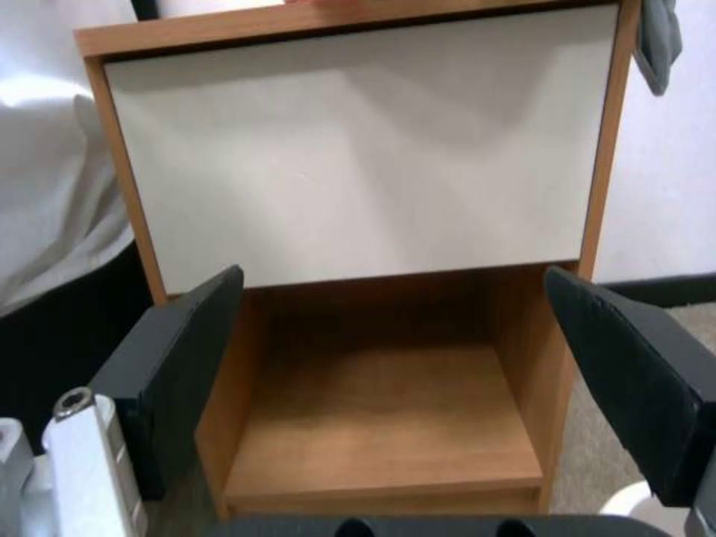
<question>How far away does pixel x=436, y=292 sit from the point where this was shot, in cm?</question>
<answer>Somewhere near 65.4 centimetres.</answer>
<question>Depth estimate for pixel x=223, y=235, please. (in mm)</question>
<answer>Around 299 millimetres.</answer>
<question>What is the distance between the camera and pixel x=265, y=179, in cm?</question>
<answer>Close to 28.0 centimetres.</answer>
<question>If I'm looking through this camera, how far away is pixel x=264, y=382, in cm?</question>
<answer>I'd estimate 55.8 centimetres.</answer>
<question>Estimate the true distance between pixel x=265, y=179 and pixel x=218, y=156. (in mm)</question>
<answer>I'd say 36 millimetres.</answer>
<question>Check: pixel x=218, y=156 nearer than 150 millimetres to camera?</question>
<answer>No.</answer>
